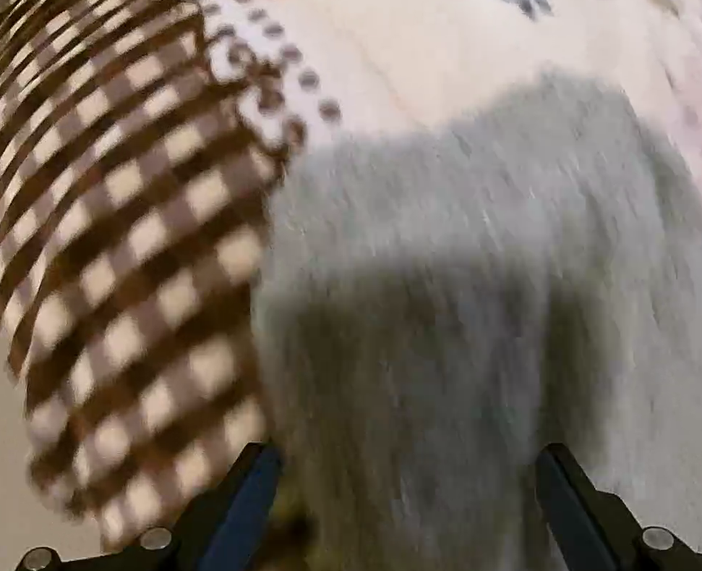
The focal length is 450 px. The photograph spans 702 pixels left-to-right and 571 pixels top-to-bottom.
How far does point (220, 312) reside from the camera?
0.178 metres

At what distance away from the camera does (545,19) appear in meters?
0.218

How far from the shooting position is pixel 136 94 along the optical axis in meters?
0.199

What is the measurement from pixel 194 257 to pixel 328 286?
61 mm

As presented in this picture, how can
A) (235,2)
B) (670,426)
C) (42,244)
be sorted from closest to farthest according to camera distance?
1. (670,426)
2. (42,244)
3. (235,2)

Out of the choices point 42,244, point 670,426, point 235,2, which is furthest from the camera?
point 235,2

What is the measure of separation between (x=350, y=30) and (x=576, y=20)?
0.482 feet

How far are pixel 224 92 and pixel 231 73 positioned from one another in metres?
0.013

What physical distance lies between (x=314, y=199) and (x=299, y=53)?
8.8 centimetres

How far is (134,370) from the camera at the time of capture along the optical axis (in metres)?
0.175

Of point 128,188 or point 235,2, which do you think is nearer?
point 128,188

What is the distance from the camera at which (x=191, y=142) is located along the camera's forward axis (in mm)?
191

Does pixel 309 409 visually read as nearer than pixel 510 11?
Yes

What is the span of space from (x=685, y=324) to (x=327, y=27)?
0.239m

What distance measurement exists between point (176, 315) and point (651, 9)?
37.9 cm

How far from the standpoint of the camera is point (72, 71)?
8.07 inches

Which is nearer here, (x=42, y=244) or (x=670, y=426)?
(x=670, y=426)

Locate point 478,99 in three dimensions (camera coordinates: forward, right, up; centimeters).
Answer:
(20.1, 6.1, 9.5)

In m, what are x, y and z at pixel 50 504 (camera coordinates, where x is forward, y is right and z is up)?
(0.168, -0.160, -0.106)

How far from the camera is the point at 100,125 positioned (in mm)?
196

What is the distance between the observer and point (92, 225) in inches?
7.20

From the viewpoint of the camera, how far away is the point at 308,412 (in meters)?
0.167

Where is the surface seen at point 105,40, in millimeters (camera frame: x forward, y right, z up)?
(209, -154, 152)
